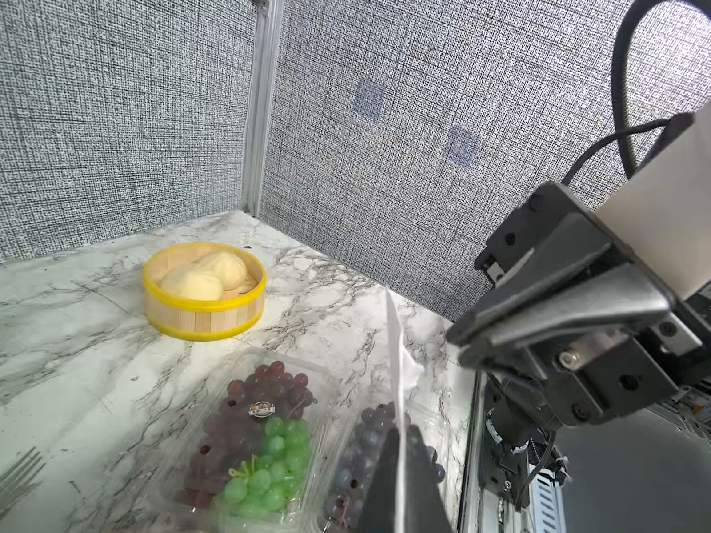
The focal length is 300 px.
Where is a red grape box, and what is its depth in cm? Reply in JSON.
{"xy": [237, 478], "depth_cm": 25.6}
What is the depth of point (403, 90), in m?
0.627
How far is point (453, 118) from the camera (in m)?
0.619
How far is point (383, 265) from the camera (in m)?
0.787
